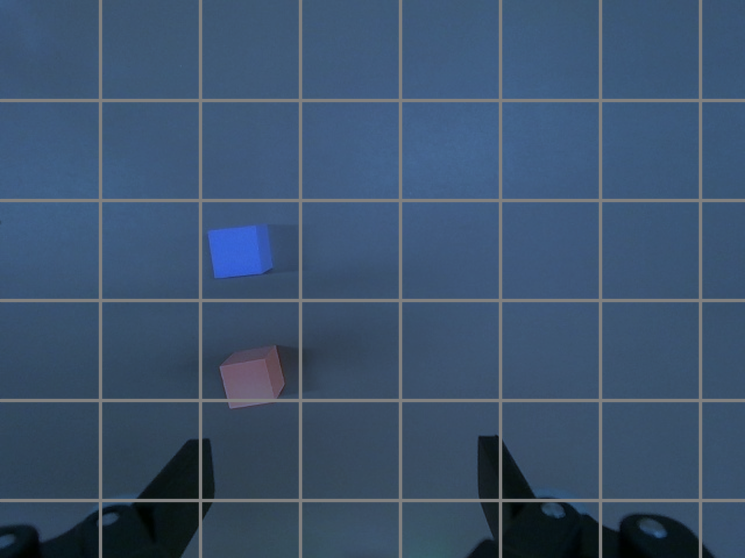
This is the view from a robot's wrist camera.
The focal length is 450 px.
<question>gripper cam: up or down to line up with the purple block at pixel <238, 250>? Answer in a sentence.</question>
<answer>Per the wrist feed, pointing the jaws at the purple block at pixel <238, 250> needs a move up.</answer>
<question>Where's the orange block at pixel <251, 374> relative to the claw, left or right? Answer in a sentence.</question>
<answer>To grasp the orange block at pixel <251, 374>, the jaws have to slide left.</answer>
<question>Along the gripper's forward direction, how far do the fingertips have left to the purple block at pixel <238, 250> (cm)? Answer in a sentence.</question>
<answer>The forward distance from the fingertips along the gripper's axis to the purple block at pixel <238, 250> is 39.6 cm.</answer>
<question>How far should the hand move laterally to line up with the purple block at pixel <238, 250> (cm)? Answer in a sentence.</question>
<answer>Seen from the wrist camera, the purple block at pixel <238, 250> is offset from the fingertips by 15.3 cm to the left.</answer>
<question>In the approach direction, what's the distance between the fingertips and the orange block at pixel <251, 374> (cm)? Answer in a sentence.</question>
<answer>The gripper's remaining advance to be level with the orange block at pixel <251, 374> is 40.8 cm.</answer>
